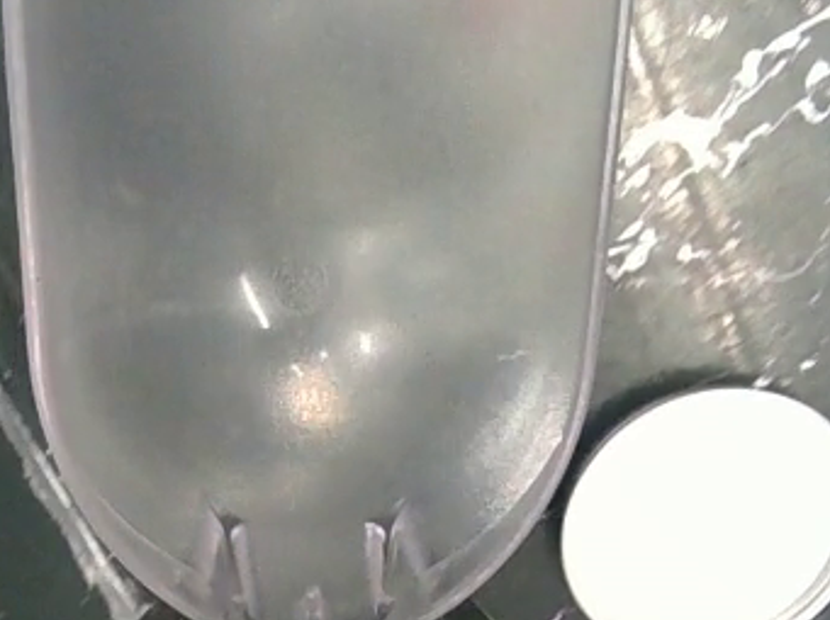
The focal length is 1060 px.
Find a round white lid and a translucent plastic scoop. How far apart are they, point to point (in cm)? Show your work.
Round white lid: pixel (711, 531), depth ~ 30.9 cm
Translucent plastic scoop: pixel (317, 27), depth ~ 9.4 cm
Offset in the image plane ~ 12.9 cm
Depth offset = 30.9 - 9.4 = 21.5 cm
Straight-line distance = sqrt(offset in the image plane**2 + depth offset**2) = sqrt(12.9**2 + 21.5**2) = 25.1 cm
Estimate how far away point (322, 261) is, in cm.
10.1
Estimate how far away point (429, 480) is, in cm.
10.8
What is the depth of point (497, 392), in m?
0.11
